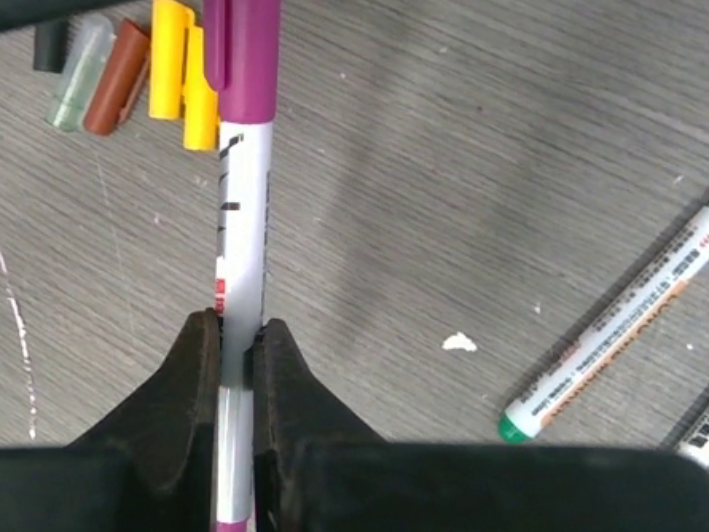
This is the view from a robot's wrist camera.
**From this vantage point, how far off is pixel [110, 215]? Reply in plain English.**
25.3 cm or so.

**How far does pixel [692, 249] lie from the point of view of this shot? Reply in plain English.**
Estimated at 21.2 cm.

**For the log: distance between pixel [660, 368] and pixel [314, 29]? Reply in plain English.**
15.4 cm or so.

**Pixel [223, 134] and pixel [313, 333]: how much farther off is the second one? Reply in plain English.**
Pixel [313, 333] is 12.2 cm farther back.

